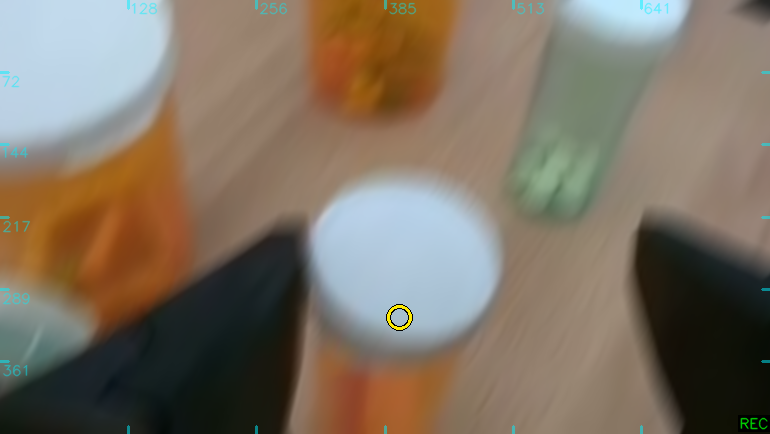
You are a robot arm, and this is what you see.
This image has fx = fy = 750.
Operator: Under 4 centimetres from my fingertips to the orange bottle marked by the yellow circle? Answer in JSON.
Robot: {"result": true}
